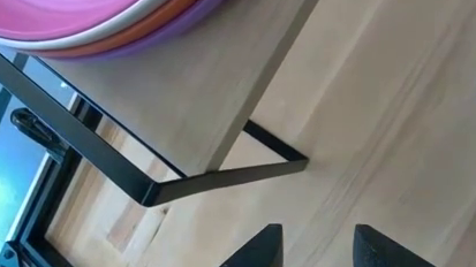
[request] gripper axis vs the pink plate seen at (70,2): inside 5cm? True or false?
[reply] False
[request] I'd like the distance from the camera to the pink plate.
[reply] 13.6cm
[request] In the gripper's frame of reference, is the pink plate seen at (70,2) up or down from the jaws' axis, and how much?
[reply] Up by 6.9cm
